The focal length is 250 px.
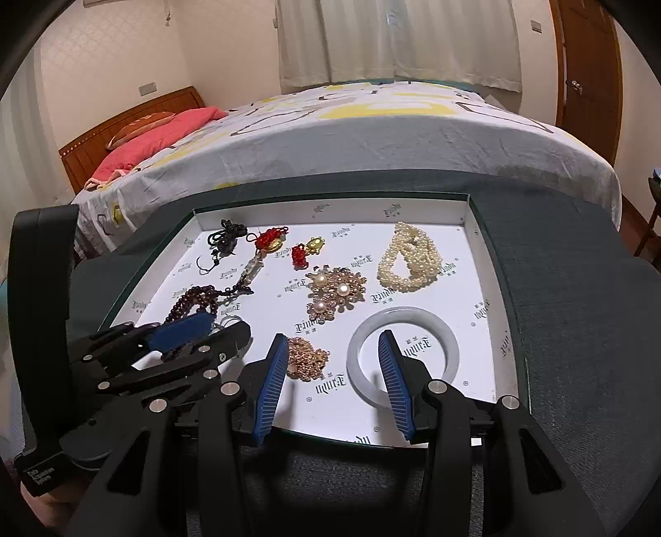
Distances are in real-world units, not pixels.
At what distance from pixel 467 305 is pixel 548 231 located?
181 millimetres

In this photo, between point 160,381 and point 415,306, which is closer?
point 160,381

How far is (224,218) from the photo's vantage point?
286 millimetres

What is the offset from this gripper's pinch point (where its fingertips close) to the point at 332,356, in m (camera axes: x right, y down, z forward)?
(-0.002, 0.015, 0.028)

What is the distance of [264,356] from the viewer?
165 mm

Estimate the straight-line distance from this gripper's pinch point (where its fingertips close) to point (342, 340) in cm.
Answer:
3.6

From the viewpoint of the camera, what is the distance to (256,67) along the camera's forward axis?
1350 mm

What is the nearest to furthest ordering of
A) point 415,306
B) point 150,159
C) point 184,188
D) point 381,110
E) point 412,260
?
point 415,306
point 412,260
point 381,110
point 184,188
point 150,159

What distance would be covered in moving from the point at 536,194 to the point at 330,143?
1.137 ft

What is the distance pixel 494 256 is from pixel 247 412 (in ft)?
0.57

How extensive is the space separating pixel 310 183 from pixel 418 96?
1.695ft

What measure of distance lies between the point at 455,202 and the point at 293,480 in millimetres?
252

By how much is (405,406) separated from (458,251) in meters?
0.17

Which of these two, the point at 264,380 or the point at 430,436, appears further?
the point at 264,380

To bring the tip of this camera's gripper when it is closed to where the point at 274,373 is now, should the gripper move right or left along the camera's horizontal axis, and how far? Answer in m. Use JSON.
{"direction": "left", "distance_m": 0.024}

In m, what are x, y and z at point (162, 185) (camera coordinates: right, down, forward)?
(-0.446, -0.239, 0.519)

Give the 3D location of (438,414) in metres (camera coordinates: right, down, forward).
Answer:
(0.033, 0.042, 0.065)

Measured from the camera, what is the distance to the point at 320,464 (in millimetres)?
111

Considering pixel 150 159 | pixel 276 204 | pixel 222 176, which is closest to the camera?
pixel 276 204

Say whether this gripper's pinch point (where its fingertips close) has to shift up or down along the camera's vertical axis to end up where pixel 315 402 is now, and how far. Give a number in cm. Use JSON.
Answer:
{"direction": "down", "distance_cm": 3.8}

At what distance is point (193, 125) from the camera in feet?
3.54

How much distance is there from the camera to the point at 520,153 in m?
0.29

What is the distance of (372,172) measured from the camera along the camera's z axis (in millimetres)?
364

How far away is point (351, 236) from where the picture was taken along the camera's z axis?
240mm

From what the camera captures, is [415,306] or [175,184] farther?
[175,184]

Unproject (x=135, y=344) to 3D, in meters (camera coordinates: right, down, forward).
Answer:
(-0.131, 0.045, 0.125)

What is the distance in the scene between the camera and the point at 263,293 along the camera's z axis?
0.21 meters
